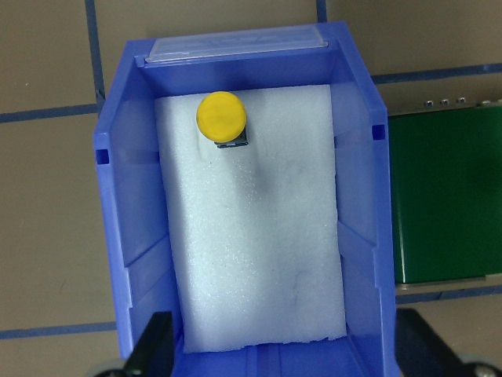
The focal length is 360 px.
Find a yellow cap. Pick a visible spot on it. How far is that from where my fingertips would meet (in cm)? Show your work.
Where the fingertips would meet: pixel (281, 320), depth ≈ 16.0 cm
Yellow cap: pixel (220, 111), depth ≈ 27.3 cm
Forward = object depth − fingertip depth = 27.3 − 16.0 = 11.3 cm
Right of the fingertips ≈ -3.7 cm
Down from the fingertips ≈ -11.6 cm
Straight-line distance = √(forward² + right² + down²) = √(11.3² + (-3.7)² + (-11.6)²) = 16.6 cm
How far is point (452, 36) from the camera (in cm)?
37.3
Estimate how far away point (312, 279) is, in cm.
36.0
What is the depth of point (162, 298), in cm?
32.7
